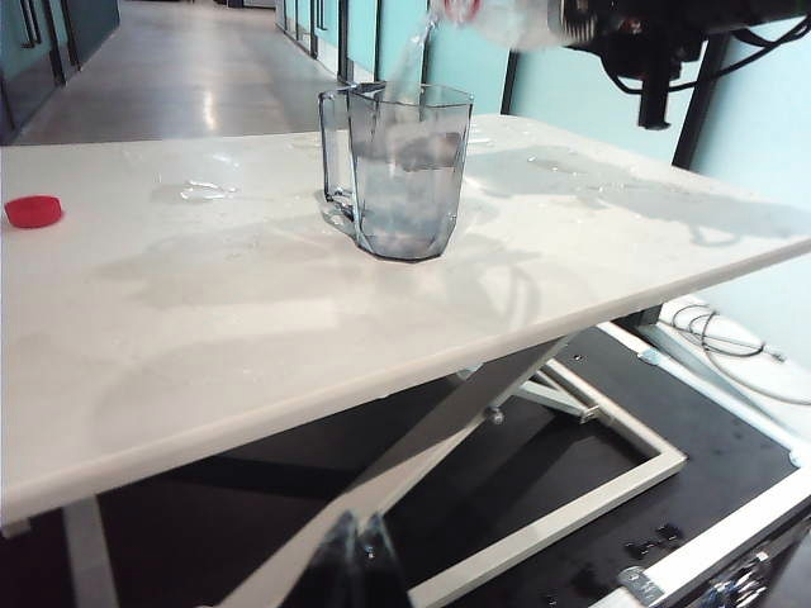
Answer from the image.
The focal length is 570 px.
Operator: Is the red cap at 34,210 leftwards compared to the claw?
Robot: yep
Operator: How much further along its pointing direction must the tool tip go to reach the level of the red cap at 34,210? No need to be exact.
Robot: about 30 cm
Operator: How far to go forward till I'm level with the mug at 406,177? No need to be exact.
Robot: about 29 cm
